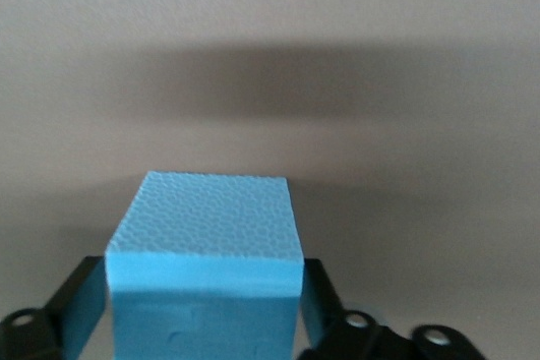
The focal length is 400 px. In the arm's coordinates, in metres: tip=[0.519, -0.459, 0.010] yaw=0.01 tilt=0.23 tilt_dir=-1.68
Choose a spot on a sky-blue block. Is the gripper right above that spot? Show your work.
Sky-blue block: pixel (205, 230)
Going straight down, the gripper lands at: (203, 271)
Error right in the picture ≈ 0.004 m
Error up in the picture ≈ 0.037 m
Picture right, in the arm's axes = (cos(yaw), sin(yaw)) = (cos(0.01), sin(0.01)) = (1.000, 0.010)
Picture up, in the arm's axes = (-sin(yaw), cos(yaw)) = (-0.010, 1.000)
Move = error right × picture right + error up × picture up = 0.004 × (1.000, 0.010) + 0.037 × (-0.010, 1.000) = (0.004, 0.037) m
New position = tip + move = (0.519, -0.459) + (0.004, 0.037) = (0.523, -0.422) m
Length of the move = √(0.004² + 0.037²) = 0.037 m
Lined up (within 0.02 m)? 0.037 ≥ 0.02, so no
